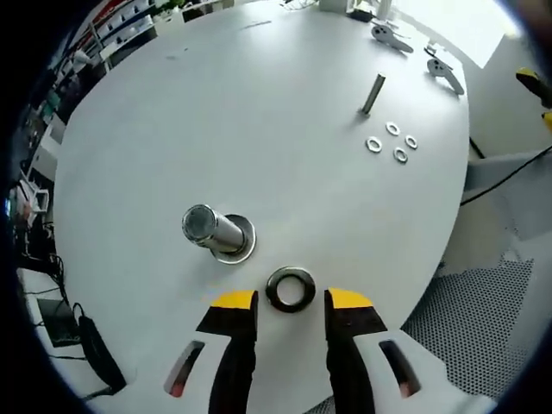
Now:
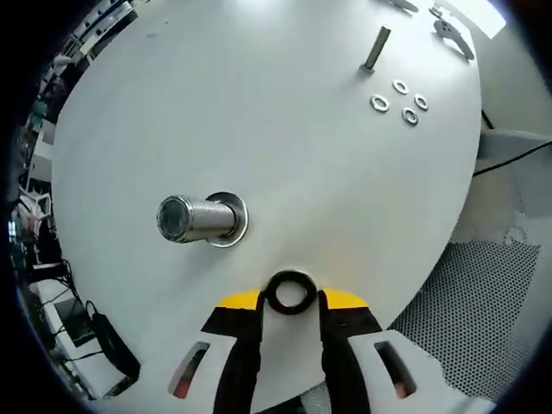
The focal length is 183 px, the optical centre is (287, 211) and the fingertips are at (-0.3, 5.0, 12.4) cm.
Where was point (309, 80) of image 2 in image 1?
[313, 122]
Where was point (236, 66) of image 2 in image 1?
[251, 103]
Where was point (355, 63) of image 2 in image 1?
[354, 107]
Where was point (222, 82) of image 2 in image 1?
[238, 115]
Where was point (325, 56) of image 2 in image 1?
[328, 100]
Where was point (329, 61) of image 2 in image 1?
[331, 105]
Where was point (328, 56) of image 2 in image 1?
[331, 100]
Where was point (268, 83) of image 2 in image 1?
[278, 121]
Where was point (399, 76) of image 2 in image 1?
[392, 118]
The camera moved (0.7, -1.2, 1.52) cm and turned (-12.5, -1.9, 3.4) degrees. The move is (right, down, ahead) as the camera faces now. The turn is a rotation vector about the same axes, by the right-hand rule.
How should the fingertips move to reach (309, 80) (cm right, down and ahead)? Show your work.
Match in image 1: (313, 122)
Lens distortion: too large to triangulate
Estimated depth ≈ 13.0 cm
Right of the camera ≈ 1.9 cm
Down from the camera ≈ -11.4 cm
From the fingertips = (right, down, depth) − fingertips = (1.9, -11.4, 13.0) − (-0.3, 5.0, 12.4) = (2.2, -16.4, 0.6) cm
Between the fingers? no
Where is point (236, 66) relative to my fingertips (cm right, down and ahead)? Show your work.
Match in image 1: (251, 103)
Lens distortion: too large to triangulate
Estimated depth ≈ 13.2 cm
Right of the camera ≈ -5.0 cm
Down from the camera ≈ -14.1 cm
From the fingertips = (right, down, depth) − fingertips = (-5.0, -14.1, 13.2) − (-0.3, 5.0, 12.4) = (-4.7, -19.1, 0.8) cm
Between the fingers? no
